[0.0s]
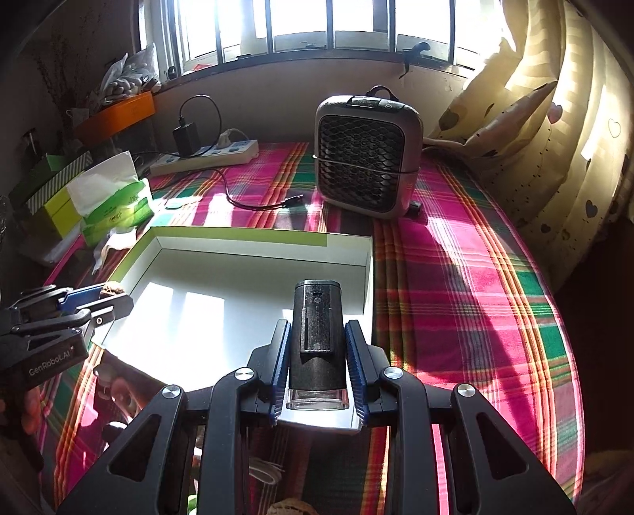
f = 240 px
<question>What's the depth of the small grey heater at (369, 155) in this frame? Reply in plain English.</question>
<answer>Measured from the camera, the small grey heater at (369, 155) is 0.218m away.</answer>
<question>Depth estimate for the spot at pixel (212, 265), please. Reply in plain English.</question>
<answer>The spot at pixel (212, 265) lies at roughly 0.229m from the camera.</answer>
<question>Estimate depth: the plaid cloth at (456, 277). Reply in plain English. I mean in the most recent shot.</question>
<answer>In camera coordinates, the plaid cloth at (456, 277) has a depth of 0.209m.</answer>
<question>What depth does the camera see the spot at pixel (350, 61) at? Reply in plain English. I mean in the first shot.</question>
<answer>Measured from the camera, the spot at pixel (350, 61) is 0.387m away.</answer>
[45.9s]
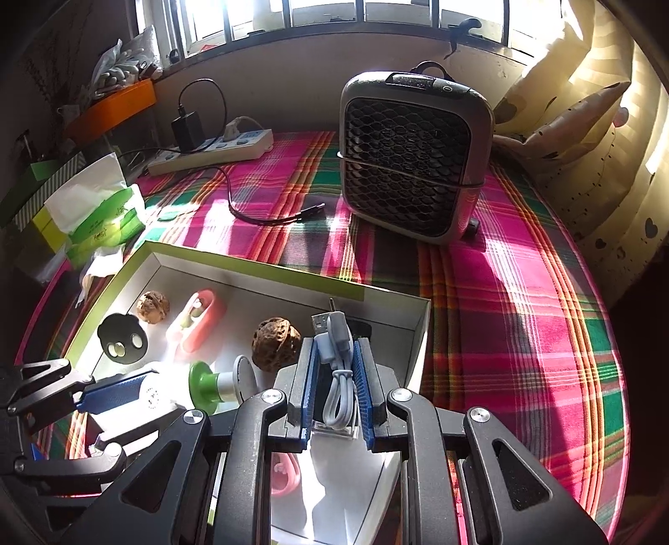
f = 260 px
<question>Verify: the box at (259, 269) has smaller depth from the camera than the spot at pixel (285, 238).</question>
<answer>yes</answer>
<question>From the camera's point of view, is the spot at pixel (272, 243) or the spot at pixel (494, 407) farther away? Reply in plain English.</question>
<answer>Of the two, the spot at pixel (494, 407) and the spot at pixel (272, 243), the farther is the spot at pixel (272, 243).</answer>
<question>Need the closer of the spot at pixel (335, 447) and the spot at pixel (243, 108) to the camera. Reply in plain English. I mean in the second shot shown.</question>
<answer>When the spot at pixel (335, 447) and the spot at pixel (243, 108) are compared by distance to the camera, the closer is the spot at pixel (335, 447).</answer>
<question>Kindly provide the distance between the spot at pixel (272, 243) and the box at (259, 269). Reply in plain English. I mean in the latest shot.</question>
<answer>The spot at pixel (272, 243) and the box at (259, 269) sit about 0.066m from each other.</answer>
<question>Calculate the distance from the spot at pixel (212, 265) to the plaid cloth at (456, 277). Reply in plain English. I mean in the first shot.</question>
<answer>The vector from the spot at pixel (212, 265) to the plaid cloth at (456, 277) has a length of 0.240m.</answer>
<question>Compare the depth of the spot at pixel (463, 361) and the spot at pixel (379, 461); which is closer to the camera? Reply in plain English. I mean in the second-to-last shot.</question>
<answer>Measured from the camera, the closer of the spot at pixel (463, 361) and the spot at pixel (379, 461) is the spot at pixel (379, 461).</answer>
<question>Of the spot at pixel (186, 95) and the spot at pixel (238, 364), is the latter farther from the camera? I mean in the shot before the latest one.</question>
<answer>no</answer>
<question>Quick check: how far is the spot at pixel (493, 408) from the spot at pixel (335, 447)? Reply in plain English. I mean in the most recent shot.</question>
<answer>Taking depth into account, the spot at pixel (493, 408) and the spot at pixel (335, 447) are 0.098m apart.</answer>
